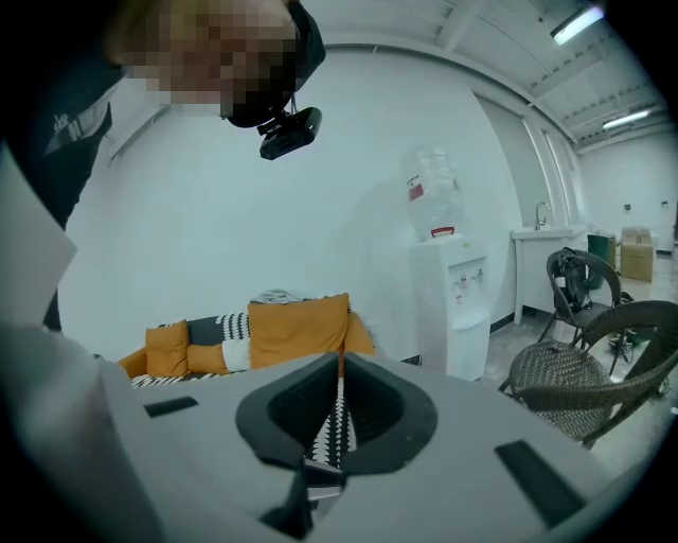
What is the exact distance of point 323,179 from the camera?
0.845 meters

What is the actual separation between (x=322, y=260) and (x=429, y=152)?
2.549ft

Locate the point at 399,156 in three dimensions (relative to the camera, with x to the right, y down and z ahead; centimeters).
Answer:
(37.4, -72.6, 85.5)

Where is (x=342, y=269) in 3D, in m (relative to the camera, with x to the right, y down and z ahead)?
(0.010, -0.005, 0.899)

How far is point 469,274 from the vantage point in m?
0.609

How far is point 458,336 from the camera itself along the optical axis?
629 mm

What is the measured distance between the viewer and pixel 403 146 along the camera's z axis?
2.786ft

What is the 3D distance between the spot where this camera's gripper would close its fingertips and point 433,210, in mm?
772

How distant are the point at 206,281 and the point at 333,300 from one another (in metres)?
0.841

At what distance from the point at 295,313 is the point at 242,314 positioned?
432mm

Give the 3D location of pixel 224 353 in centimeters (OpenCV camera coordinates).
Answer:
(-65.6, 46.5, 72.2)

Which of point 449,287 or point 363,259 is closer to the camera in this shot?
point 449,287

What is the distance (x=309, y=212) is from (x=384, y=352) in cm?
98.0

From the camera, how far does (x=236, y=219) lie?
0.829 m

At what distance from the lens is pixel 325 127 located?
2.656 ft

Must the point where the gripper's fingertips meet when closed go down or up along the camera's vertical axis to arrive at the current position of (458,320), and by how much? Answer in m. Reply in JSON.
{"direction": "down", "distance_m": 0.177}

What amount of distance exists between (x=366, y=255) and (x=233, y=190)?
0.899 m

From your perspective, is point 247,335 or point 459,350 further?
point 247,335

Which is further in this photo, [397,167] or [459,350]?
[397,167]

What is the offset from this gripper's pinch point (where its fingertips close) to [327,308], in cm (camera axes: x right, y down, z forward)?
(-5.1, 11.3, 59.2)

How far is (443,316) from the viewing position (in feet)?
2.137

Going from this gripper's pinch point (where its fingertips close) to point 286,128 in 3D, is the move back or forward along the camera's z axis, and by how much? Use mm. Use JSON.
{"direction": "forward", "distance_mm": 75}

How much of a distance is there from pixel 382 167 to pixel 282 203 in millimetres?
638

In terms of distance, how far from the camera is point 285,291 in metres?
0.834

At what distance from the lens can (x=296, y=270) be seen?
88.2 cm
